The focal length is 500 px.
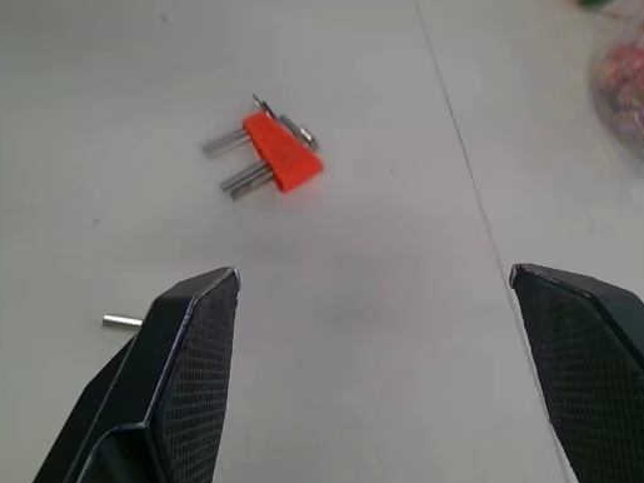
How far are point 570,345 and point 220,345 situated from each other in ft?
0.19

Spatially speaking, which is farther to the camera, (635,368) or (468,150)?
(468,150)

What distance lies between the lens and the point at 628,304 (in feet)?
0.24

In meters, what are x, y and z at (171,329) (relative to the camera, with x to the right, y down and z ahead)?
(-0.021, 0.013, 0.069)

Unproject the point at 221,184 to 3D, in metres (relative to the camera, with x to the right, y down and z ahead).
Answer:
(-0.055, -0.031, 0.269)

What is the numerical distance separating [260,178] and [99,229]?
9.2 cm

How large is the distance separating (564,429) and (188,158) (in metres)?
0.23

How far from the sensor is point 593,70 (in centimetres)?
44.1

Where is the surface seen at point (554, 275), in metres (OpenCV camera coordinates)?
(0.042, 0.006, 0.089)

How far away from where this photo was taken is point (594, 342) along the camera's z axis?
0.07 m

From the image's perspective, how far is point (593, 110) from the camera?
45.2cm

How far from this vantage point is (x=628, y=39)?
411 mm

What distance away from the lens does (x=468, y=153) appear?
1.236ft

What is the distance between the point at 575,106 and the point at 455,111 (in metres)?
0.15

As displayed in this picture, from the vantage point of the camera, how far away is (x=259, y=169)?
0.929 ft

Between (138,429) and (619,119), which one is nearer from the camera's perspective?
(138,429)

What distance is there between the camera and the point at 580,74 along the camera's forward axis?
0.49 metres

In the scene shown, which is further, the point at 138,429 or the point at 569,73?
the point at 569,73

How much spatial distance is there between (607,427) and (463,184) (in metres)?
0.30

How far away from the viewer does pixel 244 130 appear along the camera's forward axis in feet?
0.95

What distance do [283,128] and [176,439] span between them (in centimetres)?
25.2
